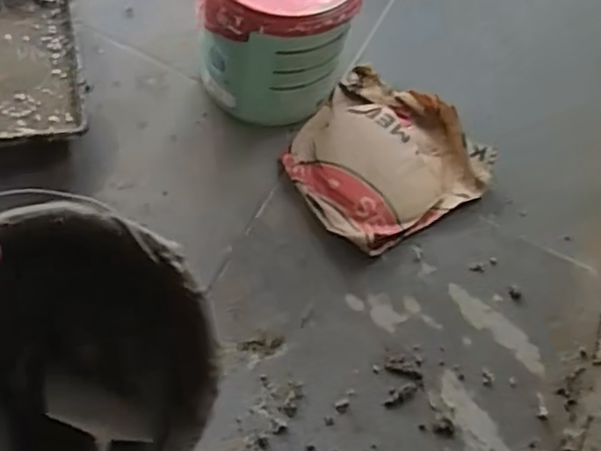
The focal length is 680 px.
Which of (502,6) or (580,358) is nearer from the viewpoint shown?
(580,358)

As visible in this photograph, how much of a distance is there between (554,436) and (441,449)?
0.383ft

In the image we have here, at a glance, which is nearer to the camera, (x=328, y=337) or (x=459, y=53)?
(x=328, y=337)

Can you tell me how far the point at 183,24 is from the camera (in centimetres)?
82.9

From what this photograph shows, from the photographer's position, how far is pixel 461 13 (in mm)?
984

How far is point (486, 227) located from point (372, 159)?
0.501ft

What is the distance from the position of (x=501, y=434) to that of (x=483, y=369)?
6.4 cm

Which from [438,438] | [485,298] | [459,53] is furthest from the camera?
[459,53]

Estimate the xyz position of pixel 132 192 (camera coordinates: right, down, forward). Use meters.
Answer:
(-0.197, -0.039, 0.778)

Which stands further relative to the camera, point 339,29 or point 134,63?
point 134,63

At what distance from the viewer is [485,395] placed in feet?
2.399

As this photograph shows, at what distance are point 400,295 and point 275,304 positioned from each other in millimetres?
139

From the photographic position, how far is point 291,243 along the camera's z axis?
786 mm

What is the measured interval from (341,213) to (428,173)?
123 millimetres

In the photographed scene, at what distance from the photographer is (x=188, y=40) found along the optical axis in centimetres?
82.7

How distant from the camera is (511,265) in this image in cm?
80.2

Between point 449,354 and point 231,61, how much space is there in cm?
42.2

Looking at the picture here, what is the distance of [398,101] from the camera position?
0.878 m

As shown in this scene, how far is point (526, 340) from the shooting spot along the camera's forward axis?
0.769 m

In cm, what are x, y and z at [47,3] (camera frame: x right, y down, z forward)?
(-33.9, -29.6, 85.7)

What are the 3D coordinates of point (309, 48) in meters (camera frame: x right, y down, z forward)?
(0.010, -0.197, 0.741)

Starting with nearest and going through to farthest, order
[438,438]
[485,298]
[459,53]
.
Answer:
[438,438] < [485,298] < [459,53]

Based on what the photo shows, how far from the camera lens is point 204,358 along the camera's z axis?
577 millimetres
